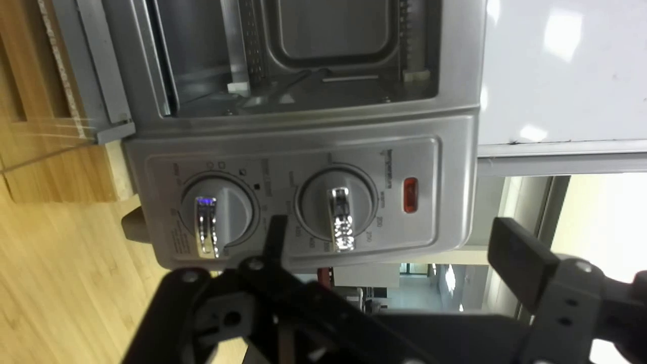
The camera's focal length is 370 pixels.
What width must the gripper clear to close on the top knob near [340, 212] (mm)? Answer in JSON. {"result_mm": 38}
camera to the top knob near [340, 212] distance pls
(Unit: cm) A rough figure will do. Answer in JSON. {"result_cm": 17}
